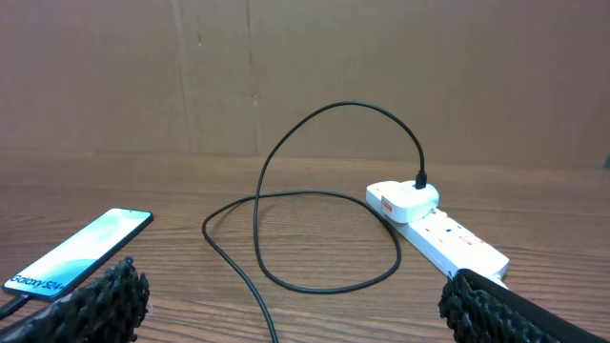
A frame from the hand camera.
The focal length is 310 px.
Of the pair the spot at pixel 38,172 and the spot at pixel 450,254, the one farther out is the spot at pixel 38,172.
As the crow flies, the spot at pixel 595,217 to the spot at pixel 189,25 is 721 mm.
Of the spot at pixel 189,25 and the spot at pixel 595,217, the more remote from the camera is the spot at pixel 189,25.
The straight-line distance between the spot at pixel 450,254 and the spot at pixel 283,62 is 426 mm.
